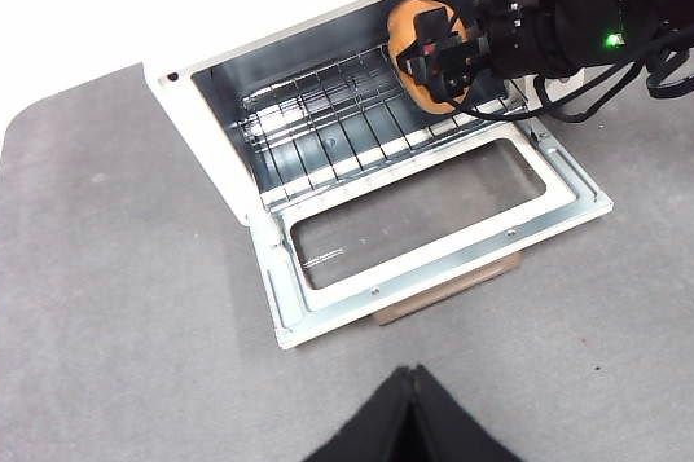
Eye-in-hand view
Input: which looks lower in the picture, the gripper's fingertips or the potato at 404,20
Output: the gripper's fingertips
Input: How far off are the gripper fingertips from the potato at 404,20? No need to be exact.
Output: about 441 mm
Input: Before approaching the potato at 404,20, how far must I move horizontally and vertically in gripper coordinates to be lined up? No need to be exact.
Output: left 6 mm, up 92 mm
